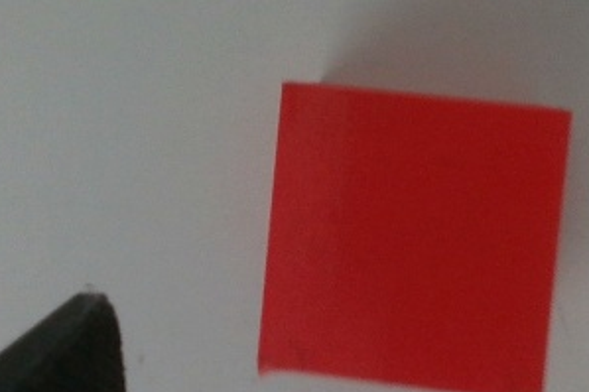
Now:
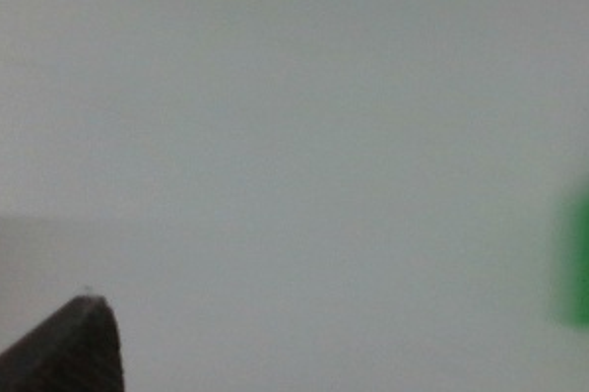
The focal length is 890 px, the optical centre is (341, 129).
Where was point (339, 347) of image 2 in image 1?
out of view
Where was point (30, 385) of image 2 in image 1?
on the gripper
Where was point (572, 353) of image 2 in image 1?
out of view
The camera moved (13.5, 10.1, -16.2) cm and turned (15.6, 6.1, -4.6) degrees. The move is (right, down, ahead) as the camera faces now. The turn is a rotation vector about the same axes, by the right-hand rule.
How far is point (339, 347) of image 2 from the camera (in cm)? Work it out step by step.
In image 1: out of view, so can't triangulate
Depth ≈ 32.9 cm
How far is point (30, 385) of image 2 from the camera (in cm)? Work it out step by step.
In image 1: it moves with the camera, so can't triangulate
Depth ≈ 9.0 cm
